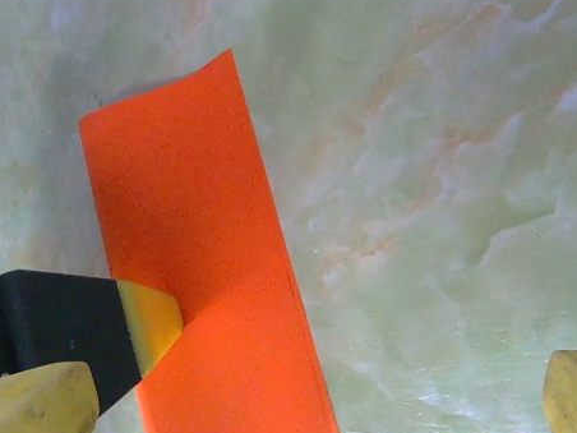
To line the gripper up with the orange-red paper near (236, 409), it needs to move 3.3 cm left.
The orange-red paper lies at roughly 21.2 cm from the camera.
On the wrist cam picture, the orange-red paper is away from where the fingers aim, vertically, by 10.3 cm down.
